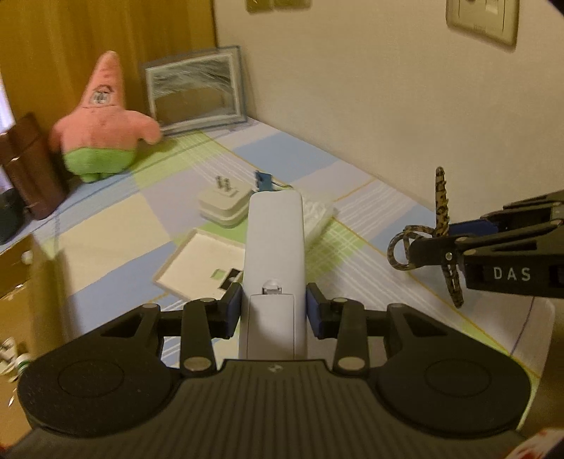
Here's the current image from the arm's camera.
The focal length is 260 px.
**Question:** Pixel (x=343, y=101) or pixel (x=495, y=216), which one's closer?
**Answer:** Pixel (x=495, y=216).

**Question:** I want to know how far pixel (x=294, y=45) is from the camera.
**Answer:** Approx. 36.3cm.

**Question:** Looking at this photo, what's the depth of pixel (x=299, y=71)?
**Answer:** Approx. 38.9cm.

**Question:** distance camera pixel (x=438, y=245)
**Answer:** Approx. 14.7cm.

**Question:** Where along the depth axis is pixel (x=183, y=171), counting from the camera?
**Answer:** Approx. 41.5cm.

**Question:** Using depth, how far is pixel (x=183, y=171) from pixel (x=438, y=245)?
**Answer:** Approx. 38.6cm.

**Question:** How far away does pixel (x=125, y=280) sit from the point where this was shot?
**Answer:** Approx. 26.2cm.

